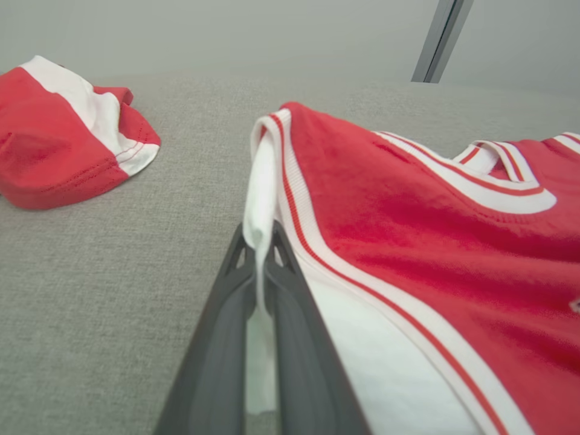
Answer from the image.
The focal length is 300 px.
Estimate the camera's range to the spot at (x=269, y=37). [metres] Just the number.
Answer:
0.590
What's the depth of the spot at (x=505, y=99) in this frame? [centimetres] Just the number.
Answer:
34.0
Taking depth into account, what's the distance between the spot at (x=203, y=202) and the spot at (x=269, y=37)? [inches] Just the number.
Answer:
21.2
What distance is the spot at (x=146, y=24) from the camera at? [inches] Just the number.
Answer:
22.2
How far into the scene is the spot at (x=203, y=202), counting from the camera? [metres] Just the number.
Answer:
0.191
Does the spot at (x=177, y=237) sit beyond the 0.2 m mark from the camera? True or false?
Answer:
false
